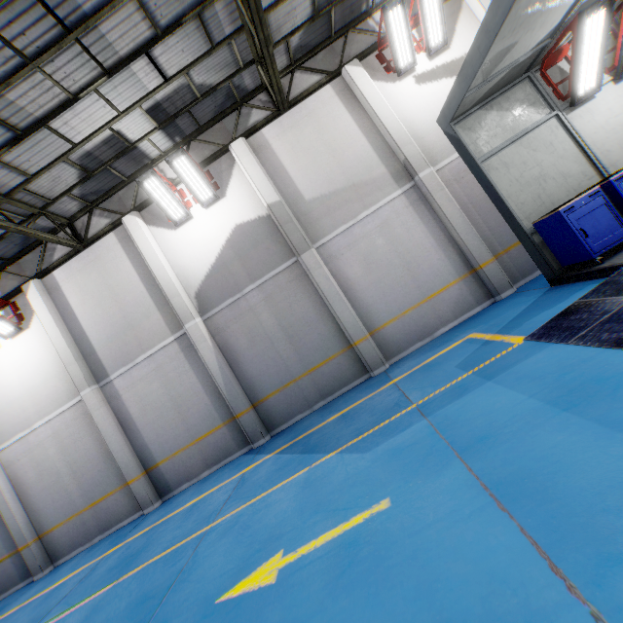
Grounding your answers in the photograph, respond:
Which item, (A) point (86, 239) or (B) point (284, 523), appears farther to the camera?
(A) point (86, 239)

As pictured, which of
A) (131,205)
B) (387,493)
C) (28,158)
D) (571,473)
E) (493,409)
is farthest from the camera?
(131,205)

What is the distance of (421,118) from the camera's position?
354 inches

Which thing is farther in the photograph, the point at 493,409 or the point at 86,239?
the point at 86,239

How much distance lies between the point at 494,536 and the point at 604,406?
4.97ft

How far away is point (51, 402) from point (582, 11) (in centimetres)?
1599

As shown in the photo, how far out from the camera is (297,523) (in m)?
3.73

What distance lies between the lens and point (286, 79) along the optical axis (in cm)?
948

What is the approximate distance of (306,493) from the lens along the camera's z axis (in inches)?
171

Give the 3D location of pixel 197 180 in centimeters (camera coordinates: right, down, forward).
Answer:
(-329, -377, 897)

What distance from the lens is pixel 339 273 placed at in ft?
29.8

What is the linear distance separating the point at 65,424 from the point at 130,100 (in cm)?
958

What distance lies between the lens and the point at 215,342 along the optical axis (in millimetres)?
9375

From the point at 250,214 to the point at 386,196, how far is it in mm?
4062

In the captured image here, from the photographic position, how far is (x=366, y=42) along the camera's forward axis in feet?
30.5

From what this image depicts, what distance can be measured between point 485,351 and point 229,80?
31.1 feet

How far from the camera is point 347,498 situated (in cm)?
359

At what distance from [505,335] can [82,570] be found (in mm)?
10784

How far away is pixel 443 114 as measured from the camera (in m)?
6.82

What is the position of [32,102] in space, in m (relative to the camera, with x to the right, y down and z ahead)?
(-5.94, -4.45, 6.64)

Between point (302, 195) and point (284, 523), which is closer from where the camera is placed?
point (284, 523)

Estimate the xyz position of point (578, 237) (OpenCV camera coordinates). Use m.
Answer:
(4.79, -1.34, 5.59)

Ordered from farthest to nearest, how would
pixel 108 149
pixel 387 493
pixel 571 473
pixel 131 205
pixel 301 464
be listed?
pixel 131 205, pixel 108 149, pixel 301 464, pixel 387 493, pixel 571 473
